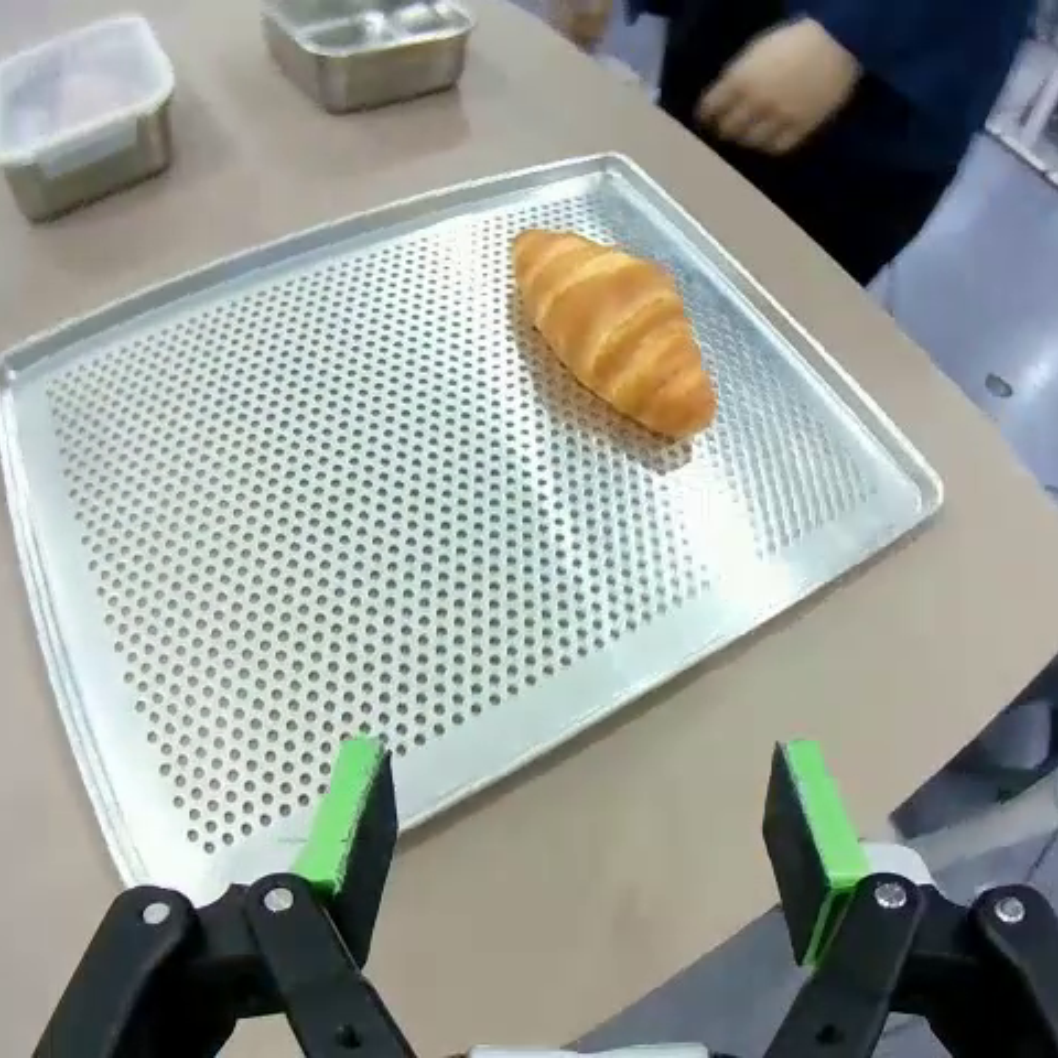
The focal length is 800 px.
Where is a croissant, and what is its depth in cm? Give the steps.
Position in the image: (600, 303)
Edges: (571, 371), (667, 276)
Size in the image = √((667 − 571)² + (371 − 276)²) = 135 px
True size ≈ 6.6 cm
Depth = focal length × true size / size in the image = 800 × 6.6 / 135 = 39.1 cm
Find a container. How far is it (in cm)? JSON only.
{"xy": [353, 54], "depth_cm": 44.2}
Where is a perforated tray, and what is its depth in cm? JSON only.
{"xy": [320, 505], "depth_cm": 33.2}
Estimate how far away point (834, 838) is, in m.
0.11
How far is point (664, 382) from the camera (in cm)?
35.6
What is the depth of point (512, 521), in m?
0.34
